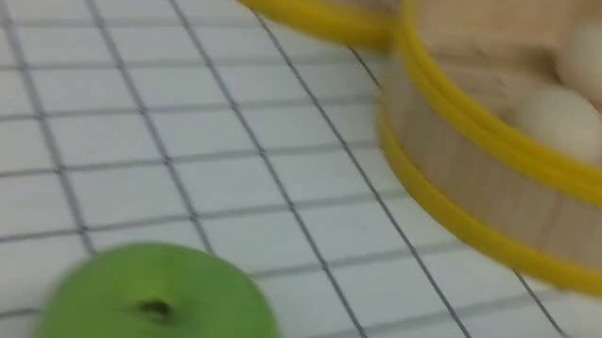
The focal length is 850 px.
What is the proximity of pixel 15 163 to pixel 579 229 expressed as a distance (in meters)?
0.259

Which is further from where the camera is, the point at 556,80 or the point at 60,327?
the point at 556,80

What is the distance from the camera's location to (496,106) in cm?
46.4

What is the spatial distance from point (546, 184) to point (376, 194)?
93 millimetres

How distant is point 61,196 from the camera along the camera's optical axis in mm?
392

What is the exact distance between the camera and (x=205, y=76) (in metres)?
0.485

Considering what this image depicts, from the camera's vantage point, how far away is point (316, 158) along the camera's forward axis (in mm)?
451

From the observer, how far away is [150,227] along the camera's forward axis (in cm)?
38.9

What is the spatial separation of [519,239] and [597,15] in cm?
19.9

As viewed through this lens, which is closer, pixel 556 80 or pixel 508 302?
pixel 508 302

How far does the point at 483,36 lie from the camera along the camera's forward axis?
20.79 inches

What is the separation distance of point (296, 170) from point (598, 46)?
0.625ft

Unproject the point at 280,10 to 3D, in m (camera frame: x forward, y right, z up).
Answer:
(0.540, -0.012, 0.098)

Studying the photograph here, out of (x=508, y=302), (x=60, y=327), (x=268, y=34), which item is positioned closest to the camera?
(x=60, y=327)

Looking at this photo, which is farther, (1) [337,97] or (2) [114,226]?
(1) [337,97]

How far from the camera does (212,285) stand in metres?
0.276

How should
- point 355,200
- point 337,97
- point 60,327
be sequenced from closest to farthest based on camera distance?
point 60,327 < point 355,200 < point 337,97

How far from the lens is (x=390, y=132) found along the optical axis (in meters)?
0.455

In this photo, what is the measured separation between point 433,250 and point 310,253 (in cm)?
6.4

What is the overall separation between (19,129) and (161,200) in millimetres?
75

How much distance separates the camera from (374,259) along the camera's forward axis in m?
0.402

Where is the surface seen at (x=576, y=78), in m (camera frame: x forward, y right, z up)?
(0.484, 0.159, 0.053)

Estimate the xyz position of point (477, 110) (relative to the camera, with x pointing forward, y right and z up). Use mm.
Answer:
(394, 82, 27)
